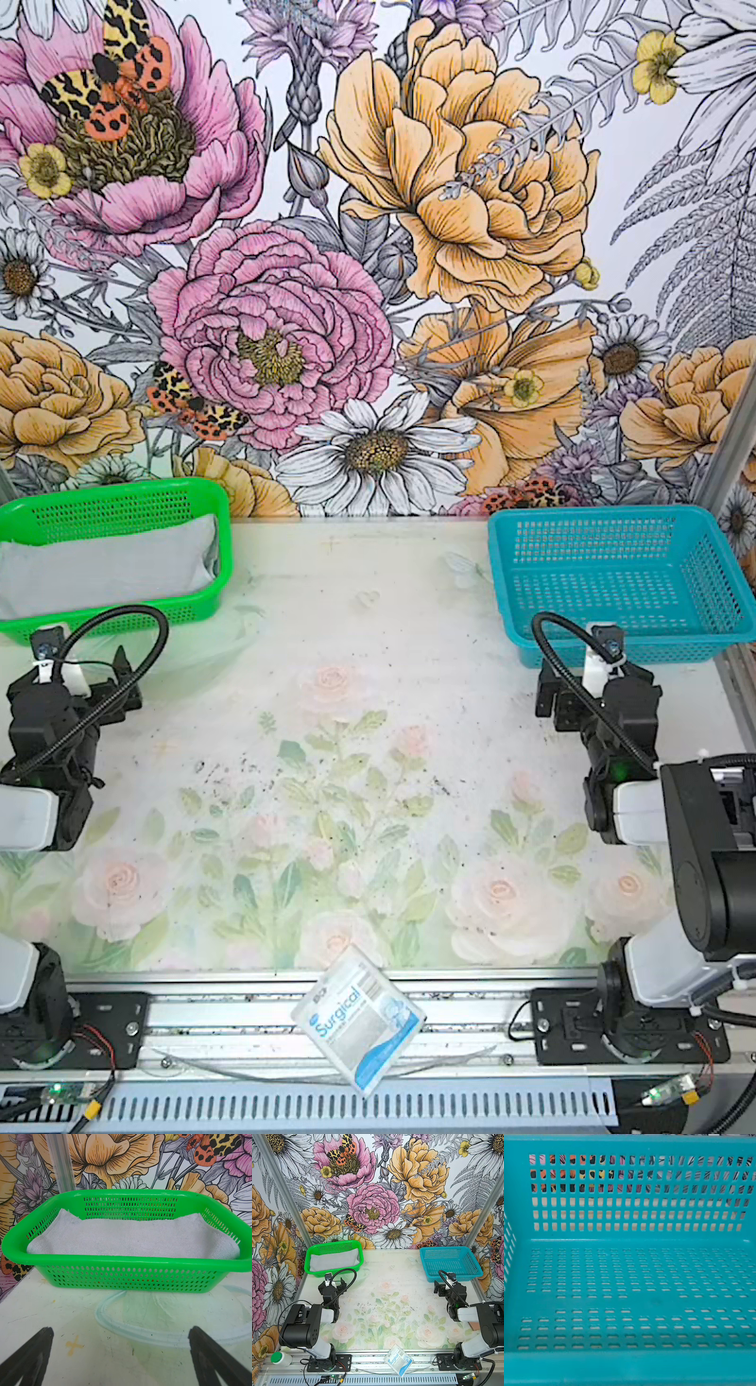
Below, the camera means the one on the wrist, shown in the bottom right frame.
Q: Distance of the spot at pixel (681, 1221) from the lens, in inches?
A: That's 13.7 inches.
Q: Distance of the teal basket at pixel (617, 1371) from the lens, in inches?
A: That's 3.7 inches.
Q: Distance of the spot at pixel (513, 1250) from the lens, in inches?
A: That's 11.0 inches.
